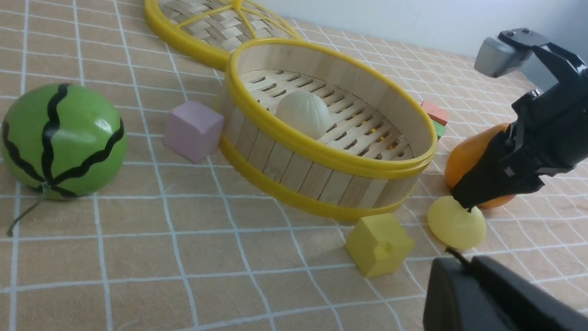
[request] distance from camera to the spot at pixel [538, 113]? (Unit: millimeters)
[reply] I'd say 364 millimeters.
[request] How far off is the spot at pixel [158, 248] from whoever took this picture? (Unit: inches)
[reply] That's 12.3 inches.
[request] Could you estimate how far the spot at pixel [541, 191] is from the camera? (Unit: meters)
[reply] Looks like 0.609 meters.
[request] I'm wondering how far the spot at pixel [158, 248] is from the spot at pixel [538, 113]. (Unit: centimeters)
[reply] Looks like 30.2 centimeters.
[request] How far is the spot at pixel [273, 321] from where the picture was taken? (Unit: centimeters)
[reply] Roughly 30.0 centimeters from the viewpoint.
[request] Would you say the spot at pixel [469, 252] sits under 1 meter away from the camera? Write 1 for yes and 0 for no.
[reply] 1
